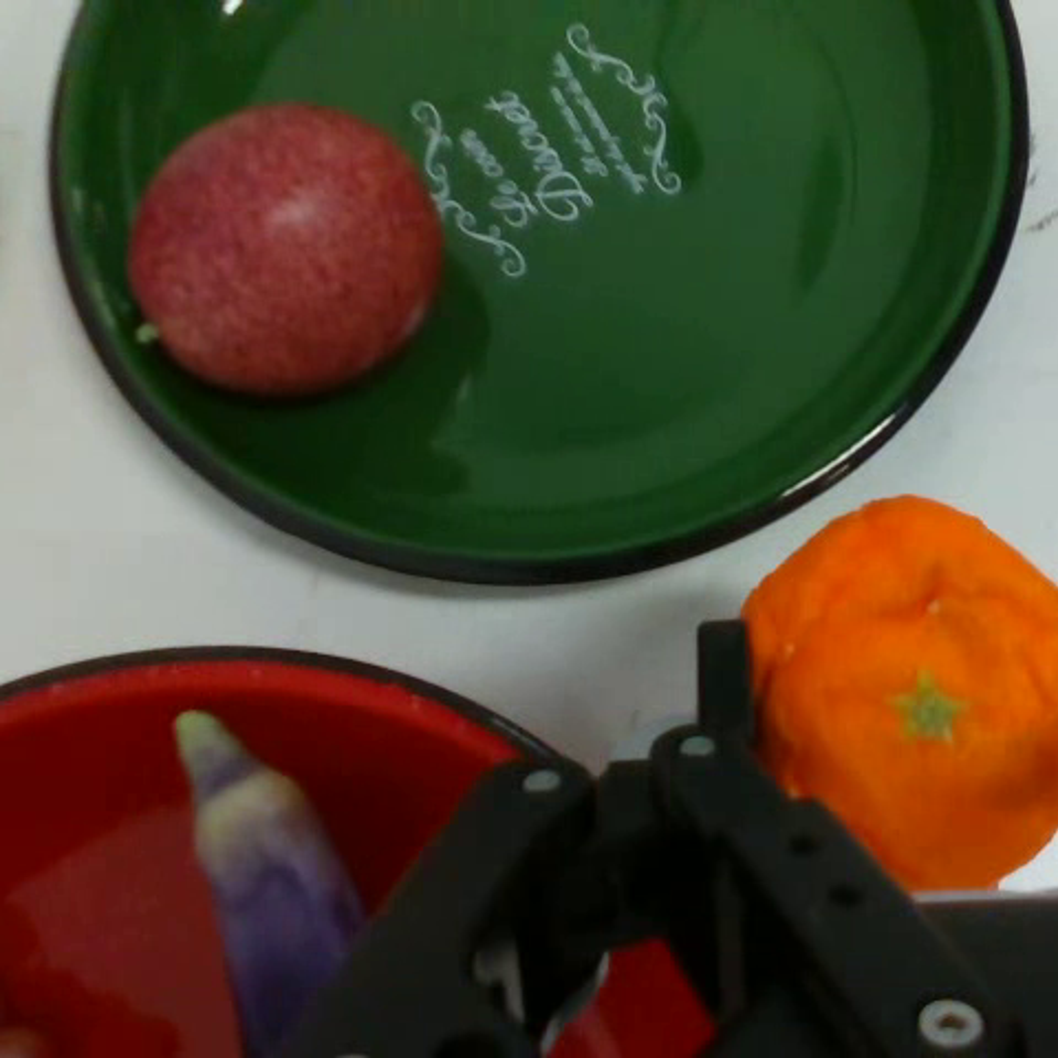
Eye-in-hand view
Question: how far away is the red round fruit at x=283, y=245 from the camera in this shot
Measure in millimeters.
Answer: 269mm.

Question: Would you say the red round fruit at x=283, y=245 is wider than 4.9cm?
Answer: Yes.

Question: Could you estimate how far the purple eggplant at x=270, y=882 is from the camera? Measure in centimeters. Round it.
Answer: 25cm.

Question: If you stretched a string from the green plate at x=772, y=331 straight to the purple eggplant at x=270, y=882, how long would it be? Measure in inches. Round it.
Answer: 6in.

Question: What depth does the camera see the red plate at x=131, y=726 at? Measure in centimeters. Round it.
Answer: 27cm.

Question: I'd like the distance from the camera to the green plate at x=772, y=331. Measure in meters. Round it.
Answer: 0.32m.

